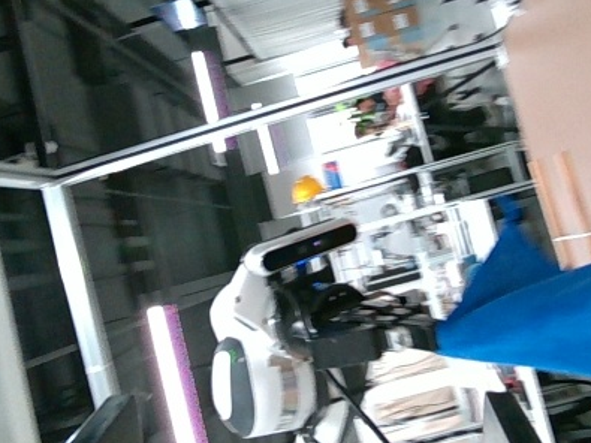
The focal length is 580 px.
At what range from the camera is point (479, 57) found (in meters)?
1.222

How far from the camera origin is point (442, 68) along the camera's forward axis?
1.241 meters

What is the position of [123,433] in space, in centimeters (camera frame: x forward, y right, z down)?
(14.5, -4.1, 5.1)

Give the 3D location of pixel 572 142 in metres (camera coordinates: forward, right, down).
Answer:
(0.927, 0.465, -0.131)

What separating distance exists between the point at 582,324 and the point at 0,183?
113.9 centimetres

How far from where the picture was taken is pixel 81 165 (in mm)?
1343

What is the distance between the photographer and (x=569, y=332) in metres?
0.354

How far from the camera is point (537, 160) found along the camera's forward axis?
3.596ft

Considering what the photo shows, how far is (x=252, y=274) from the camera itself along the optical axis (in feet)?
1.475

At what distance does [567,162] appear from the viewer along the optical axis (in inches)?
37.84

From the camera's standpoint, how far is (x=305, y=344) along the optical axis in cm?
42.7

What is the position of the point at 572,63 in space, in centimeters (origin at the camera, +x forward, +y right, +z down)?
(85.3, 43.1, -24.6)

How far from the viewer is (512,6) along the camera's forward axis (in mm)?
1039
